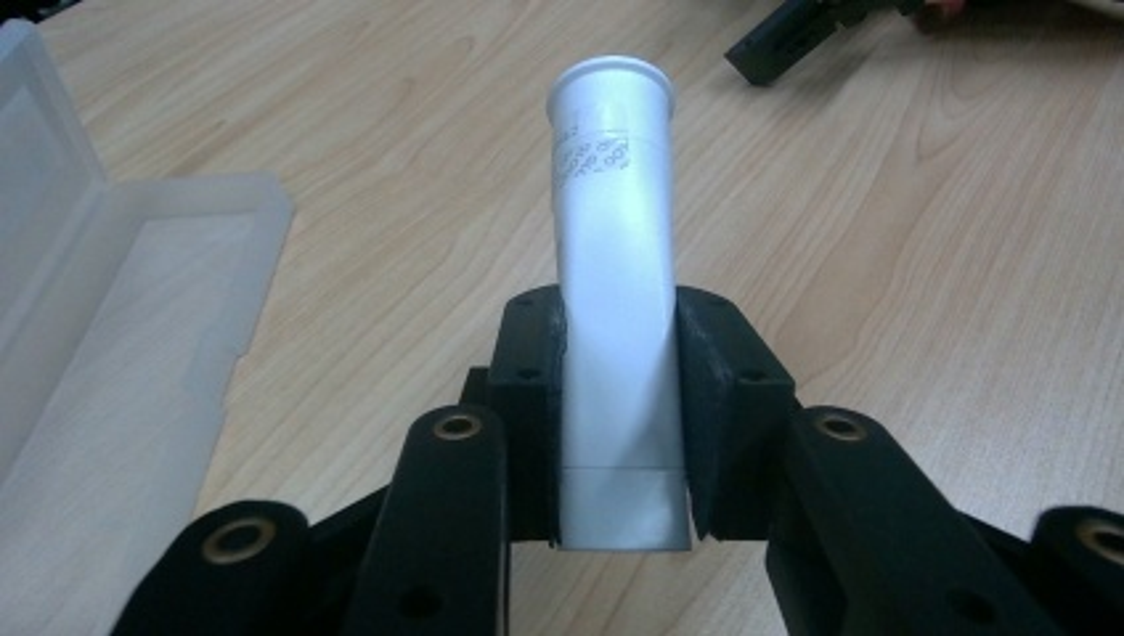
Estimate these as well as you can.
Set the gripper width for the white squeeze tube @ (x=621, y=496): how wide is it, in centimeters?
Around 1.8 cm across.
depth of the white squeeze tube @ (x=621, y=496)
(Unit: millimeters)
It's 86 mm away.
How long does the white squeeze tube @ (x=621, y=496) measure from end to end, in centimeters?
It measures roughly 8.6 cm.
